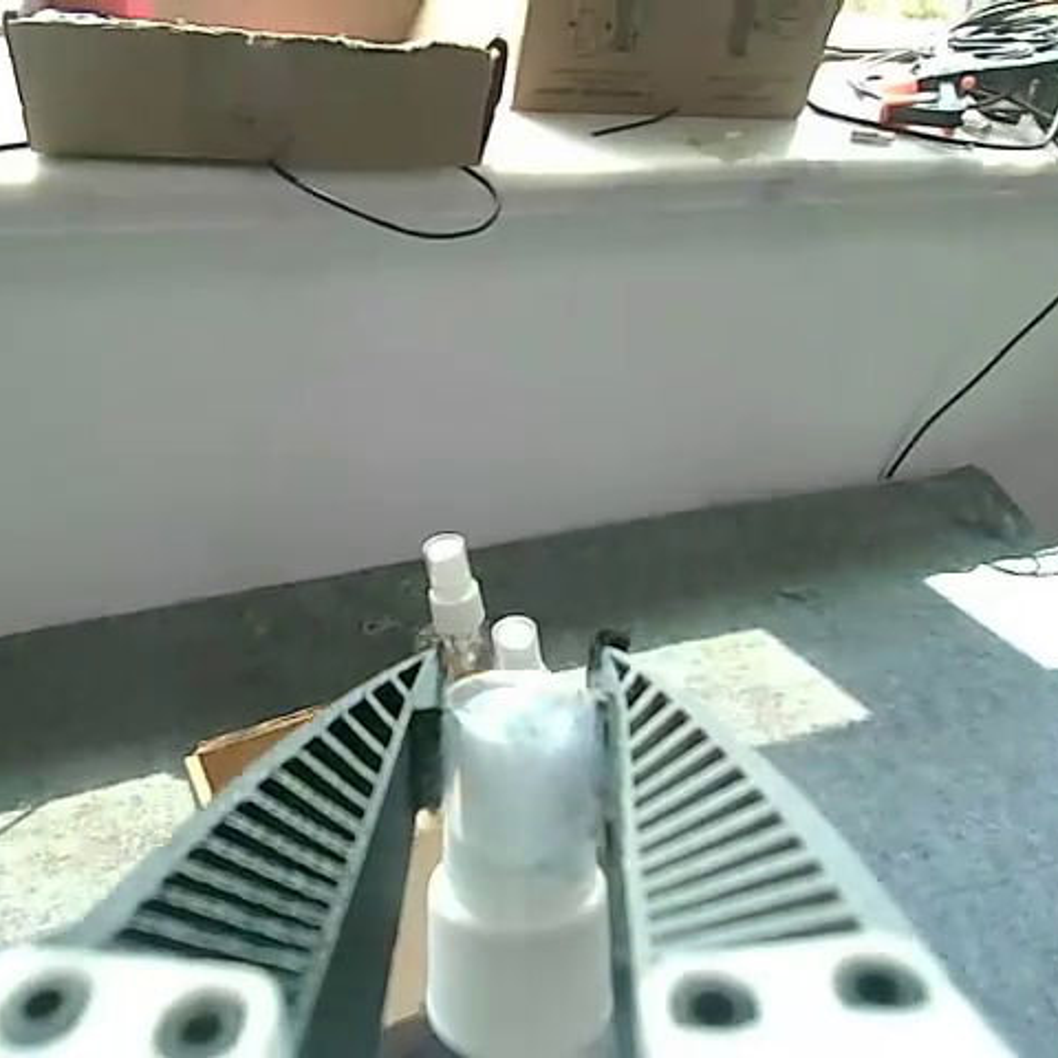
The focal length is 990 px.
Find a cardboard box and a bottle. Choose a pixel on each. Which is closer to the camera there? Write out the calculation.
Cardboard box: pixel (109, 87), depth ≈ 37.1 cm
Bottle: pixel (457, 605), depth ≈ 43.3 cm
Depths: 37.1 < 43.3
Closer: cardboard box
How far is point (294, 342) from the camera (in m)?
0.511
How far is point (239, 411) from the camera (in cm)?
52.3
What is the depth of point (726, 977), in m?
0.076
